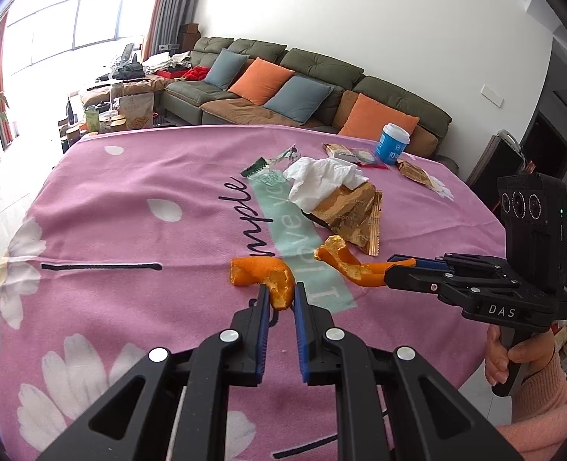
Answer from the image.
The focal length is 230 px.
### Depth-wise, how much farther is the spot at (125, 122) than the worktop @ (127, 199) in meters?
~0.490 meters

### Depth-wise, how much farther is the spot at (257, 73) than the spot at (357, 108) in meters?
~0.282 meters

### Depth-wise, how much farther is the blue paper cup @ (392, 144) than the spot at (148, 276) in meters?
~0.240 meters

### Depth-wise, how much farther is the spot at (333, 283) than the spot at (245, 424) in meters?
~0.089 meters

### Report the depth value at the spot at (432, 122). Use meters.
~1.080 meters

